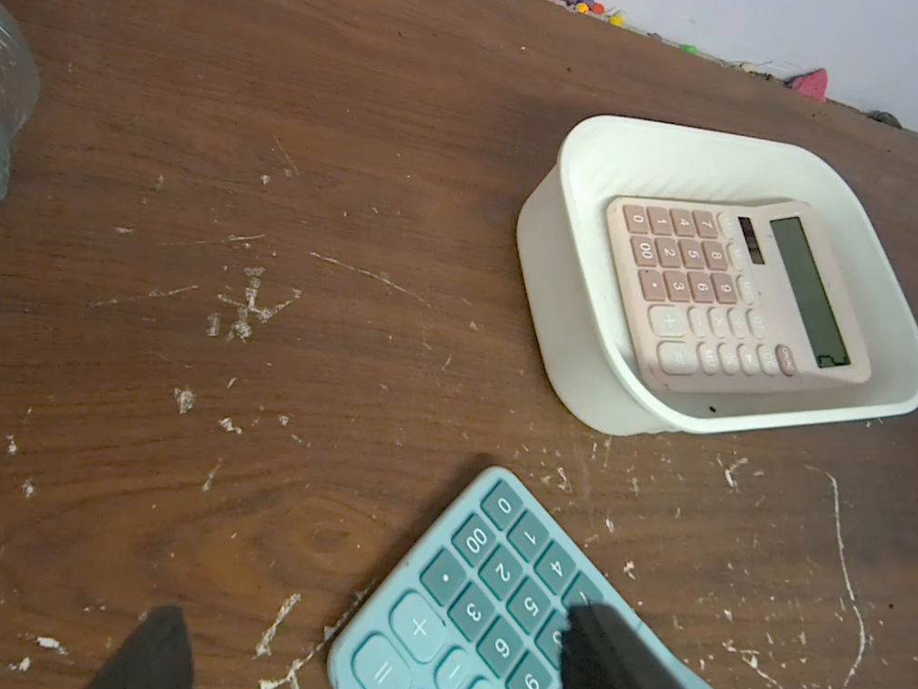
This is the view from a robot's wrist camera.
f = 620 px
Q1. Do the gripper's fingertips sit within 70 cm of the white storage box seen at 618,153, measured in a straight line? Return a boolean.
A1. true

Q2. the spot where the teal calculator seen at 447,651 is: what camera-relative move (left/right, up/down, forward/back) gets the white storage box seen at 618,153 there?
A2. left: 11.2 cm; down: 21.0 cm; back: 10.9 cm

